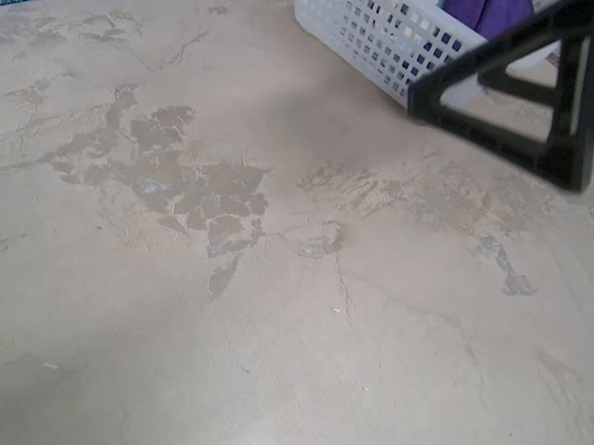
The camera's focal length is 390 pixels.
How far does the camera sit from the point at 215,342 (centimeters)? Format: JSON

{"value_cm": 25}

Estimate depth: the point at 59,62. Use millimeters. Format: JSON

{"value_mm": 337}

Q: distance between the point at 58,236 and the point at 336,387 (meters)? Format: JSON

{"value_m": 0.21}

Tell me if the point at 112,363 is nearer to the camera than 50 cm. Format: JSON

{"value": true}

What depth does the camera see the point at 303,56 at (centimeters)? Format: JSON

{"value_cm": 44}

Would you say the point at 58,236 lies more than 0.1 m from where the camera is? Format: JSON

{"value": true}

